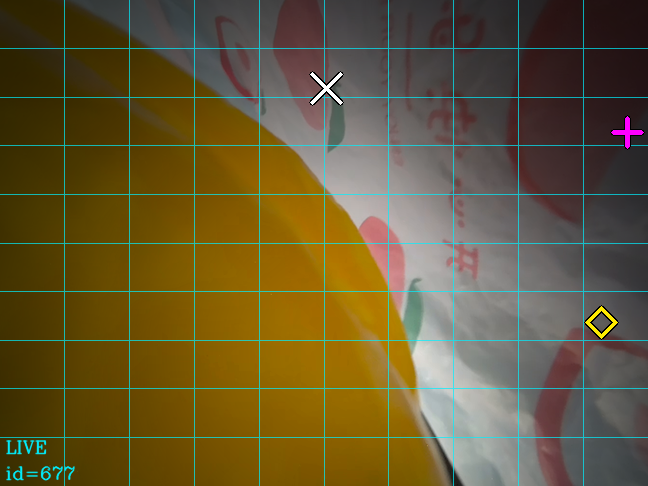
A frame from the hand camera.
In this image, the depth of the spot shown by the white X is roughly 14.4 centimetres.
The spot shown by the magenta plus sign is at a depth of 6.4 centimetres.
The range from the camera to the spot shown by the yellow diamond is 9.4 centimetres.
